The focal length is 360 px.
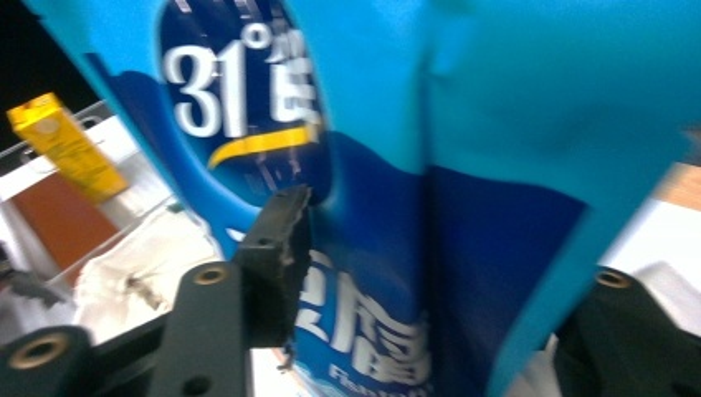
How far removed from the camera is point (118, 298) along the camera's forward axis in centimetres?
23.3

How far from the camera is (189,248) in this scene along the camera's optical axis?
242mm

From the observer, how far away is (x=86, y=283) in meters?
0.220

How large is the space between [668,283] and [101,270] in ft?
1.214

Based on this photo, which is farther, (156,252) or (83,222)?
(83,222)

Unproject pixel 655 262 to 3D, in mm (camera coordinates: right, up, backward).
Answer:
(213, -45, -249)

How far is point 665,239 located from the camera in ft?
0.853

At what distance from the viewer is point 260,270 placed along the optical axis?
73mm

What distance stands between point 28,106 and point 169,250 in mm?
278

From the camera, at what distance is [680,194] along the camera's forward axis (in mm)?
302

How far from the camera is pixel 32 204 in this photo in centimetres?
33.4

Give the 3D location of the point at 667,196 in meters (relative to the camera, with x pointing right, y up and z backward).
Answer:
(0.269, 0.002, -0.302)

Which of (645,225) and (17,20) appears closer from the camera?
(645,225)

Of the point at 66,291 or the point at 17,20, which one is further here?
the point at 17,20

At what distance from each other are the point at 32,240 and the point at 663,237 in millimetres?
504

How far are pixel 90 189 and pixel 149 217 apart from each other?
0.787 ft

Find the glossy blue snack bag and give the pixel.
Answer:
(397,205)

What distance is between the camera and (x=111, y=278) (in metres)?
0.233
